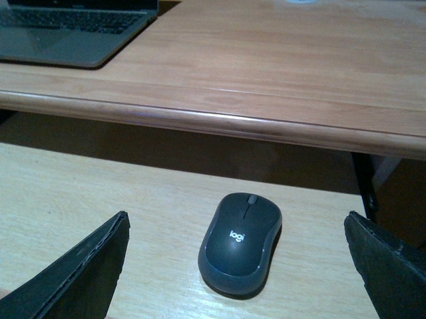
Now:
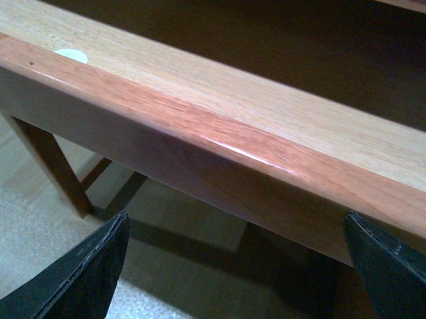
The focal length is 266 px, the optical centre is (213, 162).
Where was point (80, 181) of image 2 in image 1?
hidden
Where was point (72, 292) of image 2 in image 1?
on the gripper
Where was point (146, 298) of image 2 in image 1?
out of view
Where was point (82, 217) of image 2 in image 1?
hidden
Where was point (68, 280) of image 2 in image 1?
on the gripper
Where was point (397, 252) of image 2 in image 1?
on the gripper
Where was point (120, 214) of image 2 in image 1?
on the gripper
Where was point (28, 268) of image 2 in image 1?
out of view
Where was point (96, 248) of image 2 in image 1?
on the gripper
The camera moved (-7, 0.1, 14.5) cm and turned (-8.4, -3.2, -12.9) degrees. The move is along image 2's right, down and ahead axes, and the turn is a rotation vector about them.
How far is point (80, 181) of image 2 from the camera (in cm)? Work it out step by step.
Same point in image 1: hidden, so can't triangulate
Depth ~ 77.4 cm
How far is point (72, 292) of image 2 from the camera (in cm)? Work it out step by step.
Same point in image 1: it moves with the camera, so can't triangulate
Depth ~ 6.6 cm
